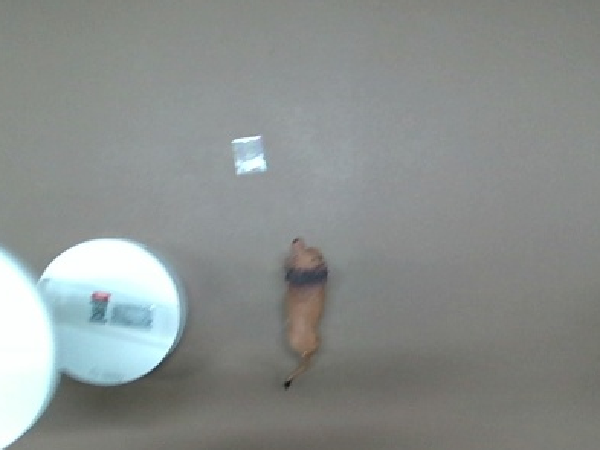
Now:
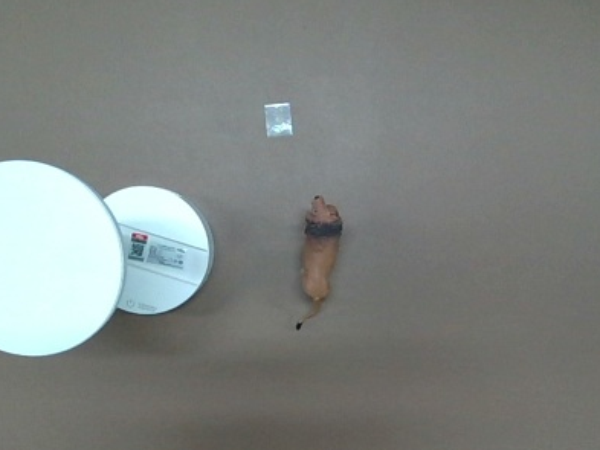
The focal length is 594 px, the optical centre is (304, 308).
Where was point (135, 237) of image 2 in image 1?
[95, 297]
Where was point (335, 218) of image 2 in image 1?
[317, 264]
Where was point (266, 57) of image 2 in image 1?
[231, 87]
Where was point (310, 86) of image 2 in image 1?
[282, 116]
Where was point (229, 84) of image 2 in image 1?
[192, 120]
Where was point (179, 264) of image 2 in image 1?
[147, 324]
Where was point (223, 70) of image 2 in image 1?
[184, 105]
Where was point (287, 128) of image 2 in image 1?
[260, 164]
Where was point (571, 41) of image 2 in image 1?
[570, 47]
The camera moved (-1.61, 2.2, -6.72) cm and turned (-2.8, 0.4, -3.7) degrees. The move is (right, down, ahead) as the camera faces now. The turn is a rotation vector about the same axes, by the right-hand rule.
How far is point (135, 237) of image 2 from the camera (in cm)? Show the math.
Same point in image 1: (95, 297)
Lens distortion: small
Corrected for the turn = (95, 297) rotated by (2.8, -0.4, 3.7) degrees = (92, 254)
Shift in x = 92 − 135 = -43 px
Pixels from centre = 92 − 304 = -212 px
Depth = (focal length × move right − pixels from centre × move ahead) / shift = (594 × (-1.61) − (-212) × (-6.72)) / (-43) = (-956.34 − 1424.64) / (-43) = -2380.98 / (-43) = 55.4 cm
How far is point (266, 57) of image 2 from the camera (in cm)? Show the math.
Same point in image 1: (231, 87)
Lens distortion: small
Corrected for the turn = (231, 87) rotated by (2.8, -0.4, 3.7) degrees = (241, 49)
Shift in x = 241 − 266 = -25 px
Pixels from centre = 241 − 304 = -63 px
Depth = (focal length × move right − pixels from centre × move ahead) / shift = (594 × (-1.61) − (-63) × (-6.72)) / (-25) = (-956.34 − 423.36) / (-25) = -1379.7 / (-25) = 55.2 cm
